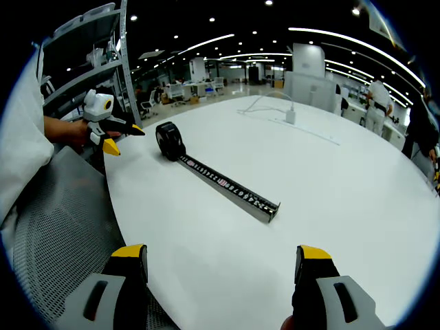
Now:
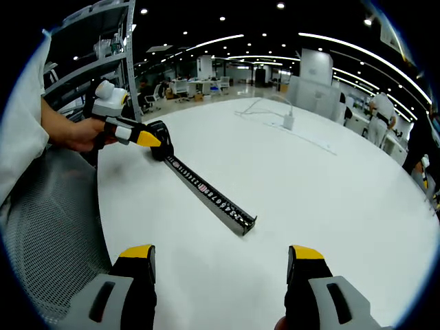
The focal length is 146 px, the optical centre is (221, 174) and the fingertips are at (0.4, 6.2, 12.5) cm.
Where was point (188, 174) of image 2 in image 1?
[205, 171]
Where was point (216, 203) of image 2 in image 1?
[238, 195]
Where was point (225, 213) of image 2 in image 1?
[250, 203]
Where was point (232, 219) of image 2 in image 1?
[256, 208]
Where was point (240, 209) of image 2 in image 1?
[263, 198]
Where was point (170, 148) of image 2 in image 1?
[182, 148]
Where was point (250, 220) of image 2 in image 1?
[274, 207]
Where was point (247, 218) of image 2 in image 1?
[271, 206]
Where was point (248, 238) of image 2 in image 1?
[273, 225]
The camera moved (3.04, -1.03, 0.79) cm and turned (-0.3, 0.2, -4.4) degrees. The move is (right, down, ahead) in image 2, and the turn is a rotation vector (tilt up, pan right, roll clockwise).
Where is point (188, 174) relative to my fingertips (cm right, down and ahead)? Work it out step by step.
In image 1: (205, 171)
Lens distortion: small
Without the rotation = (205, 171) rotated by (0.3, -0.2, 4.4) degrees = (205, 169)
Parallax in x = 205 - 188 = 17 px
Pixels from centre = 205 - 221 = -16 px
Depth = (focal length × move right - pixels from centre × move ahead) / parallax = (146 × 3.04 - (-16) × 0.79) / 17 = (443.84 - (-12.64)) / 17 = 456.48 / 17 = 26.9 cm
Right of the camera ≈ -6.4 cm
Down from the camera ≈ 0.0 cm
From the fingertips = (right, down, depth) - fingertips = (-6.4, 0.0, 26.9) - (0.4, 6.2, 12.5) = (-6.8, -6.2, 14.4) cm
Would the fingertips close on that exact spot? no
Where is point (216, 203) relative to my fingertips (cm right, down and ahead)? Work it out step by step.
In image 1: (238, 195)
Lens distortion: small
Without the rotation = (238, 195) rotated by (0.3, -0.2, 4.4) degrees = (236, 195)
Parallax in x = 236 - 216 = 20 px
Pixels from centre = 236 - 221 = 15 px
Depth = (focal length × move right - pixels from centre × move ahead) / parallax = (146 × 3.04 - 15 × 0.79) / 20 = (443.84 - 11.85) / 20 = 431.99 / 20 = 21.6 cm
Right of the camera ≈ -0.9 cm
Down from the camera ≈ 4.3 cm
From the fingertips = (right, down, depth) - fingertips = (-0.9, 4.3, 21.6) - (0.4, 6.2, 12.5) = (-1.3, -1.9, 9.1) cm
Would the fingertips close on that exact spot? no
